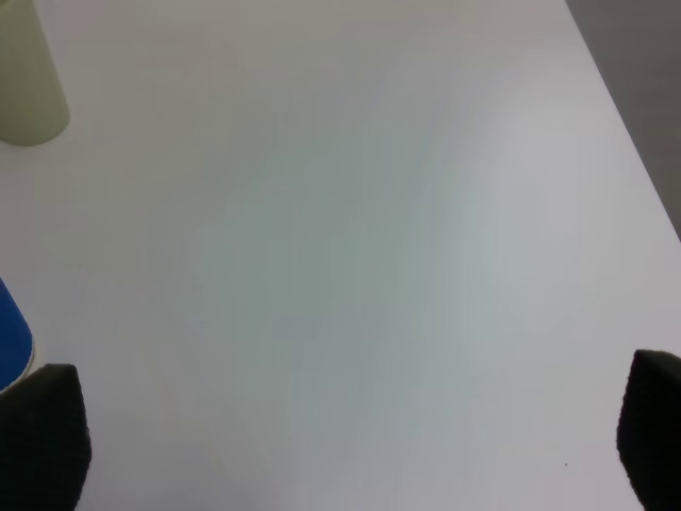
Q1. Please estimate how far the spot at <662, 393> lies from the spot at <292, 115>. Measure in centimeters. Just the number.
A1. 39.6

Q2. distance camera the spot at <154, 326>
Measure in centimeters. Just the number.
A2. 36.2

Q3. Say how far the spot at <244, 100> is from the spot at <491, 54>. Measure in centimeters. Just the number.
A3. 20.2

